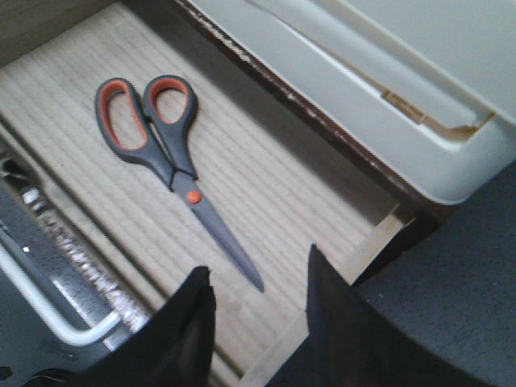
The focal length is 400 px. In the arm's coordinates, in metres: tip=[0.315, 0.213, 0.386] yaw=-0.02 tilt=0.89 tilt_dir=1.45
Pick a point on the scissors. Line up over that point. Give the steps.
Scissors: at (169, 161)
Going straight down, the gripper lands at: (236, 359)
Gap right in the picture: about -0.052 m
Gap up in the picture: about 0.133 m
Picture right, in the arm's axes = (cos(yaw), sin(yaw)) = (cos(-0.02), sin(-0.02)) = (1.000, -0.020)
Picture up, in the arm's axes = (-sin(yaw), cos(yaw)) = (0.020, 1.000)
Move = gap right * picture right + gap up * picture up = -0.052 * (1.000, -0.020) + 0.133 * (0.020, 1.000) = (-0.049, 0.134) m
Goal = tip + move = (0.315, 0.213) + (-0.049, 0.134) = (0.266, 0.347) m
Distance to move = sqrt((-0.049)^2 + 0.134^2) = 0.143 m
Lined up before moving (within 0.02 m)? 0.143 >= 0.02, so no
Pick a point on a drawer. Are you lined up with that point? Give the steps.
Drawer: at (287, 193)
Going straight down, the gripper lands at: (236, 359)
Gap right in the picture: about 0.037 m
Gap up in the picture: about 0.114 m
Picture right, in the arm's axes = (cos(yaw), sin(yaw)) = (cos(-0.02), sin(-0.02)) = (1.000, -0.020)
Picture up, in the arm's axes = (-sin(yaw), cos(yaw)) = (0.020, 1.000)
Move = gap right * picture right + gap up * picture up = 0.037 * (1.000, -0.020) + 0.114 * (0.020, 1.000) = (0.039, 0.113) m
Goal = tip + move = (0.315, 0.213) + (0.039, 0.113) = (0.354, 0.326) m
Distance to move = sqrt(0.039^2 + 0.113^2) = 0.120 m
Lined up (within 0.02 m)? 0.120 >= 0.02, so no
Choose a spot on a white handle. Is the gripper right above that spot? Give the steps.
White handle: at (76, 338)
Going straight down, the gripper lands at: (236, 359)
Gap right in the picture: about -0.087 m
Gap up in the picture: about 0.007 m
Picture right, in the arm's axes = (cos(yaw), sin(yaw)) = (cos(-0.02), sin(-0.02)) = (1.000, -0.020)
Picture up, in the arm's axes = (-sin(yaw), cos(yaw)) = (0.020, 1.000)
Move = gap right * picture right + gap up * picture up = -0.087 * (1.000, -0.020) + 0.007 * (0.020, 1.000) = (-0.087, 0.009) m
Goal = tip + move = (0.315, 0.213) + (-0.087, 0.009) = (0.228, 0.222) m
Distance to move = sqrt((-0.087)^2 + 0.009^2) = 0.087 m
Lined up (within 0.02 m)? 0.087 >= 0.02, so no
